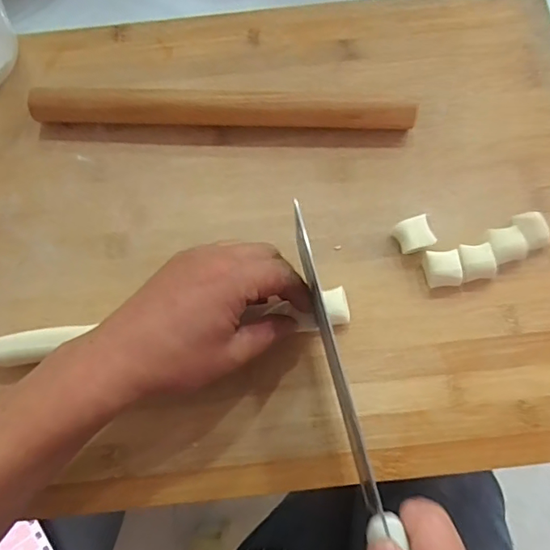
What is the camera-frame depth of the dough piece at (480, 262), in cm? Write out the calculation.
Edges: (463, 244), (469, 282)
True size across the view ≈ 2.7 cm
Size in the image = √((469 - 463)² + (282 - 244)²) = 38 px
Focal length ≈ 500 px
Depth = focal length × true size / size in the image = 500 × 2.7 / 38 = 35.5 cm
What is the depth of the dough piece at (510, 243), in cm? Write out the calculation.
Edges: (504, 228), (513, 261)
True size across the view ≈ 2.5 cm
Size in the image = √((513 - 504)² + (261 - 228)²) = 34 px
Depth = focal length × true size / size in the image = 500 × 2.5 / 34 = 36.8 cm
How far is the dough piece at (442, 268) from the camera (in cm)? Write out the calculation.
Edges: (423, 268), (462, 268)
True size across the view ≈ 2.8 cm
Size in the image = 462 - 423 = 39 px
Depth = focal length × true size / size in the image = 500 × 2.8 / 39 = 35.9 cm
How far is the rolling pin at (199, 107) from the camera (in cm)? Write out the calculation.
Edges: (28, 105), (418, 112)
True size across the view ≈ 30.8 cm
Size in the image = √((418 - 28)² + (112 - 105)²) = 390 px
Depth = focal length × true size / size in the image = 500 × 30.8 / 390 = 39.5 cm
